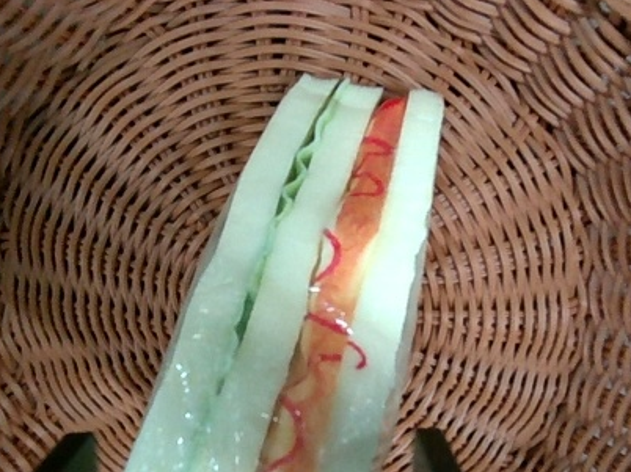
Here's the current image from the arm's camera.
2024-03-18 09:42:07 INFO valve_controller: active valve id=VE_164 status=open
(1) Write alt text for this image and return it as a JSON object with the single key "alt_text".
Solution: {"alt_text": "A sandwich in clear wrapping resting in a brown wicker basket, seen from above"}
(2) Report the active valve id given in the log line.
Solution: The active valve id is VE_164.
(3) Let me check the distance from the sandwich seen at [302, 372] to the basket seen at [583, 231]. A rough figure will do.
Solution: ~5 inches
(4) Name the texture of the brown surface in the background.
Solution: Woven wicker
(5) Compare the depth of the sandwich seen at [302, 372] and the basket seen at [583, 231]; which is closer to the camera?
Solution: The sandwich
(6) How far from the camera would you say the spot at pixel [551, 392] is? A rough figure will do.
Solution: ~9 inches
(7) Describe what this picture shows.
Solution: A wrapped toy-like sandwich with pale bread, a green layer, and an orange filling with red squiggles lies in a brown woven basket.
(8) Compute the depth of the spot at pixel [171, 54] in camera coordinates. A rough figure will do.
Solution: ~8 inches
